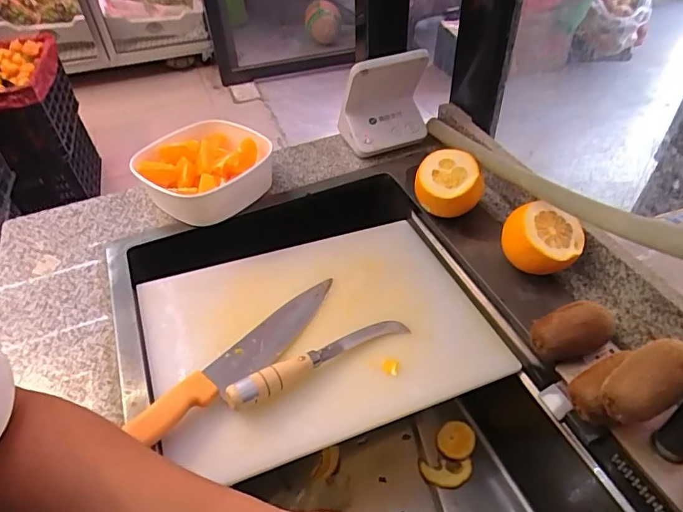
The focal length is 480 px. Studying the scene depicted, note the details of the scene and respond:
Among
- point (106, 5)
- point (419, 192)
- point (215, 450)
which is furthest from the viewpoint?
point (106, 5)

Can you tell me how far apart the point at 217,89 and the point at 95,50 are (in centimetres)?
58.3

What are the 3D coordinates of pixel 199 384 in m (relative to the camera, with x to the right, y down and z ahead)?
(-0.132, 0.120, 0.455)

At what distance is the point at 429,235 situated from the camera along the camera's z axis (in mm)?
614

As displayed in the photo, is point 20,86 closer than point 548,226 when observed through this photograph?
No

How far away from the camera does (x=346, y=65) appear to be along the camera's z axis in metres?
2.53

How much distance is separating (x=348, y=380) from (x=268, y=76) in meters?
2.32

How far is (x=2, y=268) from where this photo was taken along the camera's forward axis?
59.3 cm

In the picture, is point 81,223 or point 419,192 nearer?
point 419,192

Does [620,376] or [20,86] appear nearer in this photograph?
[620,376]

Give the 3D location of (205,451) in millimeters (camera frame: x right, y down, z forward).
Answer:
(-121, 174, 433)

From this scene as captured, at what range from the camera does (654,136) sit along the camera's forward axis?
2162 millimetres

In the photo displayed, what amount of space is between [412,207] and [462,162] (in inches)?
4.02

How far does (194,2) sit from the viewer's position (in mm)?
2461

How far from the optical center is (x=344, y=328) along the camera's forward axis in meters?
0.52

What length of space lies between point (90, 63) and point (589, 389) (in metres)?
2.65

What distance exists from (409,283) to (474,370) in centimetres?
14.3

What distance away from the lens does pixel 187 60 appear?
8.515ft

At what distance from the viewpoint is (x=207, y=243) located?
0.62 m

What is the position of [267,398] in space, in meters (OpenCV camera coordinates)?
(-0.069, 0.135, 0.457)

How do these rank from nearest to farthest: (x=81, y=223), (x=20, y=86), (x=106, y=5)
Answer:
(x=81, y=223) < (x=20, y=86) < (x=106, y=5)

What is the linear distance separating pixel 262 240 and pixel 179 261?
103mm

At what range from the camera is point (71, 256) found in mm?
603
